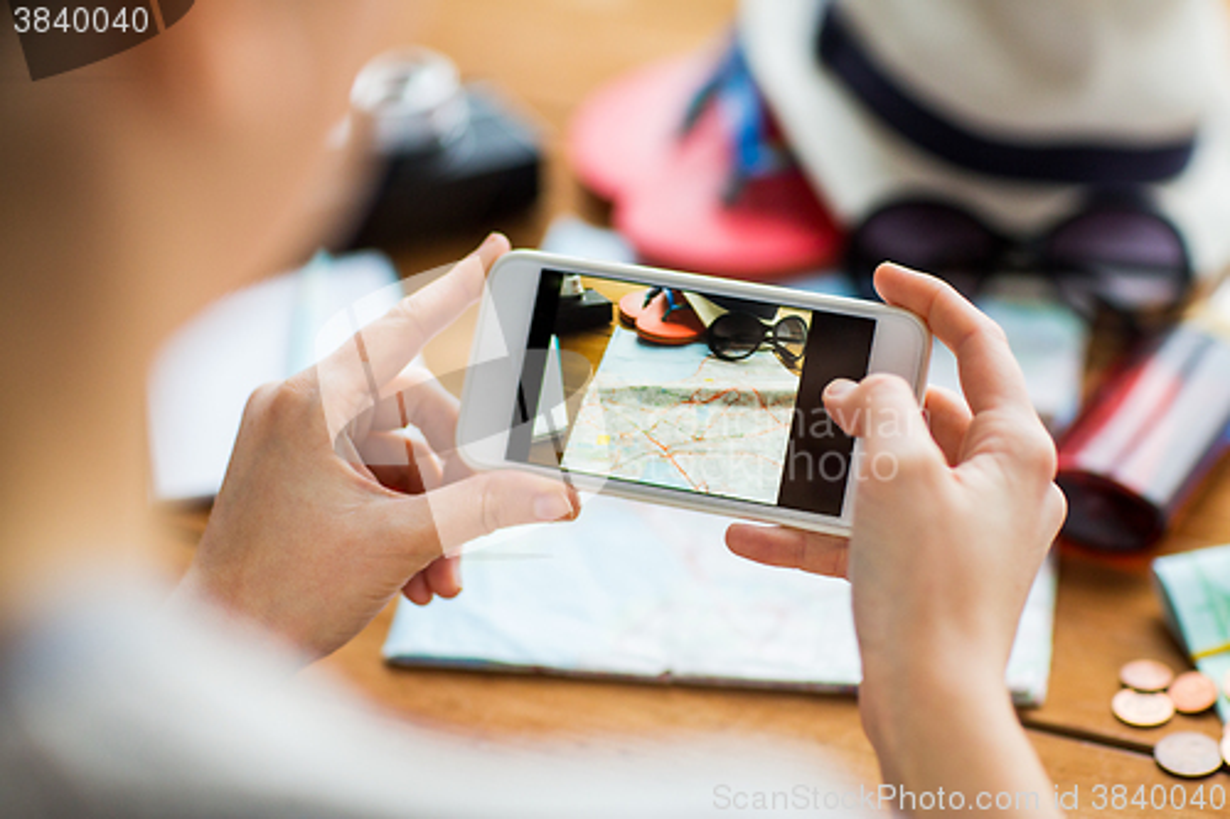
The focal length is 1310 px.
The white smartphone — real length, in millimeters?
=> 126
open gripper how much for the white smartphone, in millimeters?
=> 64
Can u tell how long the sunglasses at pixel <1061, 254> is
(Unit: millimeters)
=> 129
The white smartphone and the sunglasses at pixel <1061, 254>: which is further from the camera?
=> sunglasses
